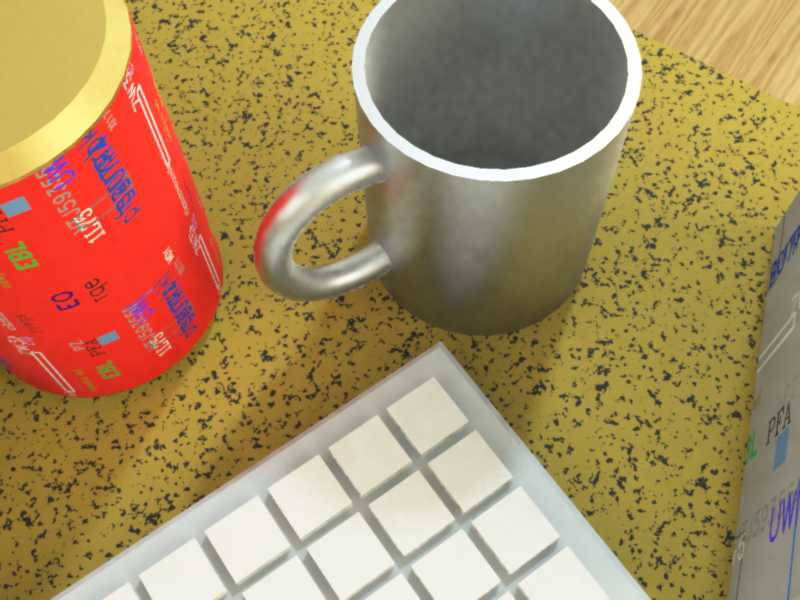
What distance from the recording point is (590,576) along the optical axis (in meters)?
0.230

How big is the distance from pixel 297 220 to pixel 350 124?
0.341 ft

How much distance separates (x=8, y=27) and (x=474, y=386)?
146mm

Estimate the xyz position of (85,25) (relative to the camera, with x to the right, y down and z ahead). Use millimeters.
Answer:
(-66, -58, 194)

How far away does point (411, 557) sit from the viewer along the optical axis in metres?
0.236

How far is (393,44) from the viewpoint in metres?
0.247

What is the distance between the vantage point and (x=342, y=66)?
331 mm

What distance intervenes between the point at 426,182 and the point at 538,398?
0.279 ft

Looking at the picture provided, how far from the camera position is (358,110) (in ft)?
0.740

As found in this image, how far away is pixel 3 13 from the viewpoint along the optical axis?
19.6 cm

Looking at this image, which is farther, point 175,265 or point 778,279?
point 778,279

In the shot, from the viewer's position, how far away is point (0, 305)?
0.217 metres

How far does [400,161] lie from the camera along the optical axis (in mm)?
217

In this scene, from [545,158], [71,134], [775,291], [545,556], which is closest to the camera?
[71,134]

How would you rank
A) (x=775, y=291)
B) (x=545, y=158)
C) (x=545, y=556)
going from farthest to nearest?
(x=545, y=158) → (x=775, y=291) → (x=545, y=556)

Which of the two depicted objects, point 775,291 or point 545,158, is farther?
point 545,158

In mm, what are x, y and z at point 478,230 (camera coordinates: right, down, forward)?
(19, -17, 227)

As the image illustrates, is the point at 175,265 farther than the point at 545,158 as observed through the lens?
No

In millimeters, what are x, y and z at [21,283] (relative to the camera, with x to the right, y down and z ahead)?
(-86, -4, 209)

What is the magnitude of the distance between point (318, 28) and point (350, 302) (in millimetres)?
114

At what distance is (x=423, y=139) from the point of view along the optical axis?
0.295m

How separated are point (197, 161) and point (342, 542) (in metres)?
0.144

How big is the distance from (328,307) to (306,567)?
0.083 meters
